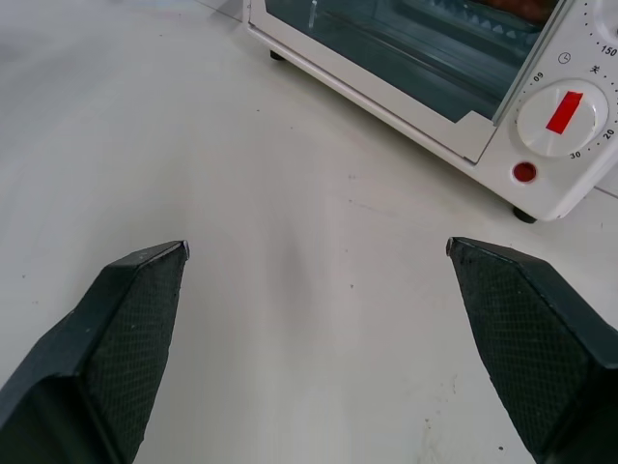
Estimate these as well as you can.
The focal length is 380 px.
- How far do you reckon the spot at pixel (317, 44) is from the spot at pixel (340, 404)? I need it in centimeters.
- approximately 27 cm
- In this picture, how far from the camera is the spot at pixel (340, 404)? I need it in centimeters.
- approximately 18 cm
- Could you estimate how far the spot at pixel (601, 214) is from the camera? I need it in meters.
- approximately 0.29 m
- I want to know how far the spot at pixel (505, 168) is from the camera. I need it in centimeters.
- approximately 24 cm
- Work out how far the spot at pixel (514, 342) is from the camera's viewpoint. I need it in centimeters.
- approximately 7 cm
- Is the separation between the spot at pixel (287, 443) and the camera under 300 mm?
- yes
